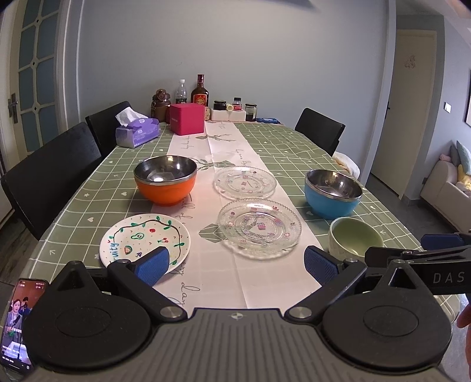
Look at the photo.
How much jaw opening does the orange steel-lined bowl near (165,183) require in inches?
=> 4.5
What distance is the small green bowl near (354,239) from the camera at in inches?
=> 13.4
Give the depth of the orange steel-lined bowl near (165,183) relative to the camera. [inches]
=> 14.6
